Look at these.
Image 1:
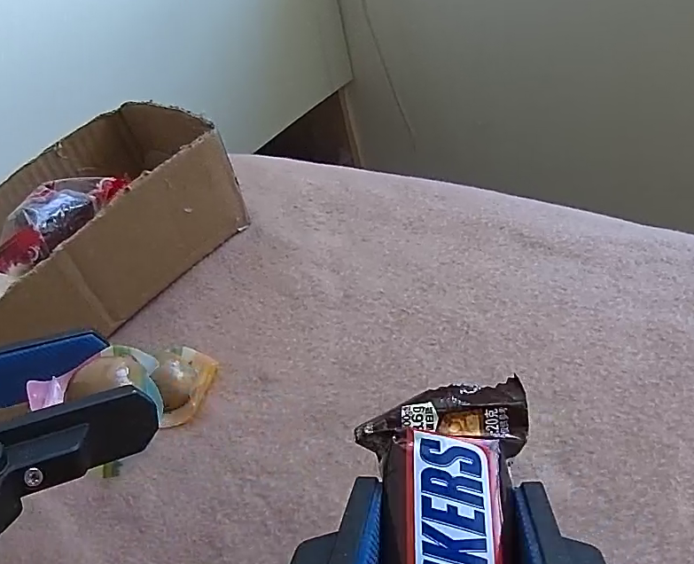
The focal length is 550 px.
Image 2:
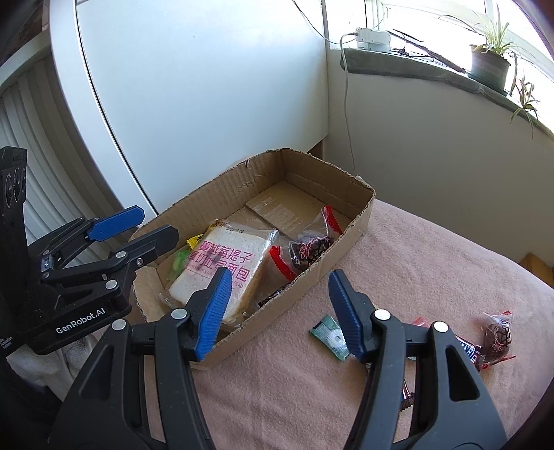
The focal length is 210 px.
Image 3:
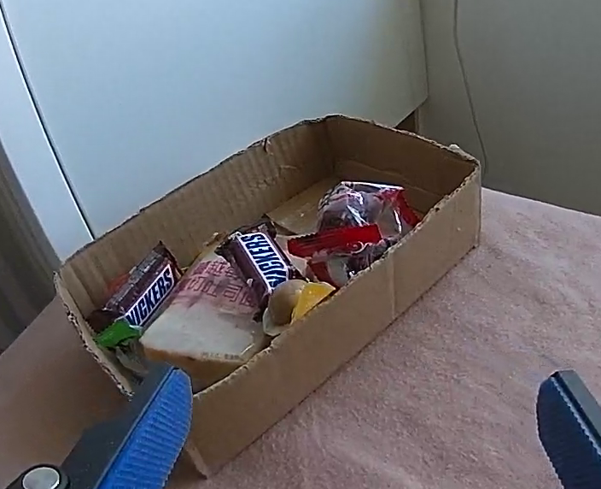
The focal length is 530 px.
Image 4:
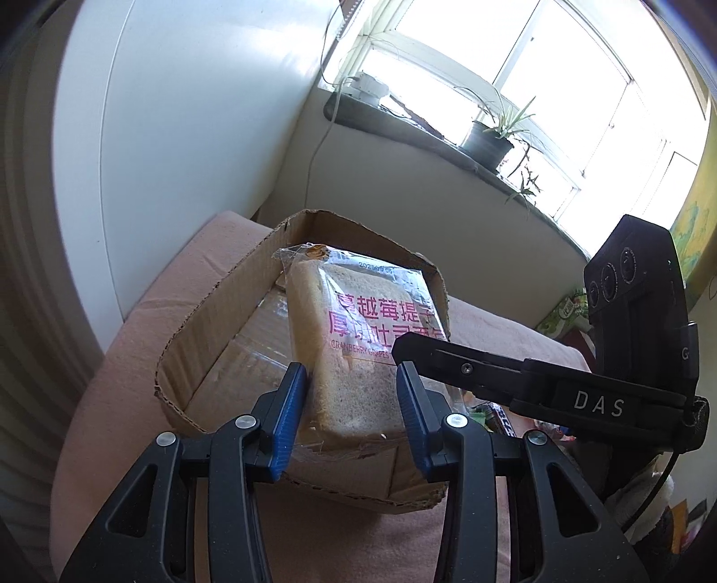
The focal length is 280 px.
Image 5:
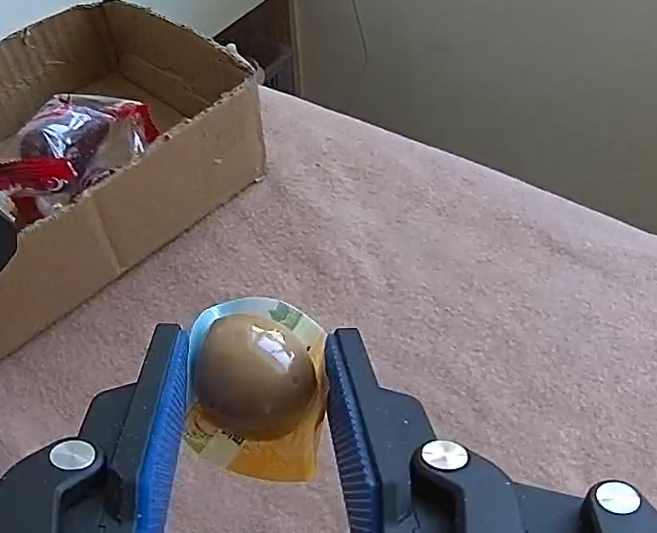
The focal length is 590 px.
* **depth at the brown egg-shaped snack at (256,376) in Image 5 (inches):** 4.6
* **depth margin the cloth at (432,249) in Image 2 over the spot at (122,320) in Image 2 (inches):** 6.3
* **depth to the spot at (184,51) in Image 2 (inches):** 8.8
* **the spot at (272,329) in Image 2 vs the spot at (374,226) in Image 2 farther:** spot at (374,226) in Image 2
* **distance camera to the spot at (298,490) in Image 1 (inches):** 7.2
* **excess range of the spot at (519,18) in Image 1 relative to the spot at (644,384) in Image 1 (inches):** 15.8
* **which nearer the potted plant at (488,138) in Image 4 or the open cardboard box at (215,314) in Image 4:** open cardboard box
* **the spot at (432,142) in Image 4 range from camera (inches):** 24.2
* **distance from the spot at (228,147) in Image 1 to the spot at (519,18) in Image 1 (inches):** 15.1
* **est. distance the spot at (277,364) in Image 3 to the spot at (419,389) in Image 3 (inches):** 3.3
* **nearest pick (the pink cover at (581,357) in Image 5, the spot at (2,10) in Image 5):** pink cover at (581,357) in Image 5
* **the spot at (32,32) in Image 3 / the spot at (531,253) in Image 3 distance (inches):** 15.8
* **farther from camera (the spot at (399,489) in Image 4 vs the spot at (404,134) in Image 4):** spot at (404,134) in Image 4
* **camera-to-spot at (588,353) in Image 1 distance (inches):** 7.7
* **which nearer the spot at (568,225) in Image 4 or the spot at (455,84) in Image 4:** spot at (455,84) in Image 4
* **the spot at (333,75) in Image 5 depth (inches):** 32.9
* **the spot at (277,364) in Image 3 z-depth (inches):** 9.9
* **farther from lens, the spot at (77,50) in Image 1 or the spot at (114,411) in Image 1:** spot at (77,50) in Image 1
